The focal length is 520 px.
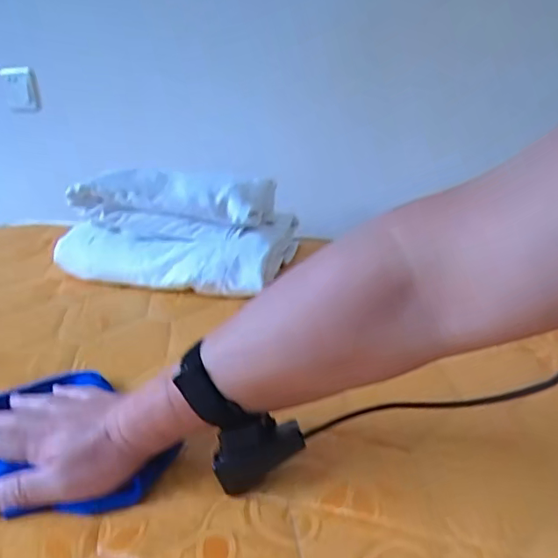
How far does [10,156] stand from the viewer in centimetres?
134.1

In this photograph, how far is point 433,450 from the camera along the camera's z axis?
1.352ft

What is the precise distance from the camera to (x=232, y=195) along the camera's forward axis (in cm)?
78.6

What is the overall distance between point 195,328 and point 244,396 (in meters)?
0.266

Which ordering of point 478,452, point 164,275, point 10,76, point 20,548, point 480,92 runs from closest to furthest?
1. point 20,548
2. point 478,452
3. point 164,275
4. point 480,92
5. point 10,76

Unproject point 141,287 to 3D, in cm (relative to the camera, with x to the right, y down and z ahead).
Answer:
(-18.9, 1.1, 72.1)

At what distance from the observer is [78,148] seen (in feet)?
4.407

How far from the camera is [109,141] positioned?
4.338 ft

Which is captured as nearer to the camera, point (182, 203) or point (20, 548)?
point (20, 548)

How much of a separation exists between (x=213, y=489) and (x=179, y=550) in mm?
58

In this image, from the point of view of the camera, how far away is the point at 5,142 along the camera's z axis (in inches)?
50.95

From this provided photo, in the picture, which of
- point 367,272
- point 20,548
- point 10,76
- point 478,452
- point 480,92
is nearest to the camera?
point 367,272

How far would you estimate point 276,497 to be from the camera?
383 millimetres

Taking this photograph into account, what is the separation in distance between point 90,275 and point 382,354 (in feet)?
1.736

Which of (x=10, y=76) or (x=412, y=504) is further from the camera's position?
(x=10, y=76)

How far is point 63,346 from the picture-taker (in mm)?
590

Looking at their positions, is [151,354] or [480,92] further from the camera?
[480,92]

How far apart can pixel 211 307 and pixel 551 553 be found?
1.497 feet

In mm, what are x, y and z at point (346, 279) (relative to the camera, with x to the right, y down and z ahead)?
(40, 0, 316)

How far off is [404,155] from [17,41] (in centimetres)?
78.6

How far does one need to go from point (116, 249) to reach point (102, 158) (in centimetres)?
74.2

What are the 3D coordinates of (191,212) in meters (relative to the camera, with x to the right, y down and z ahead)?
(-0.124, -0.094, 0.746)

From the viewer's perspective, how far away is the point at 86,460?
39.0 centimetres
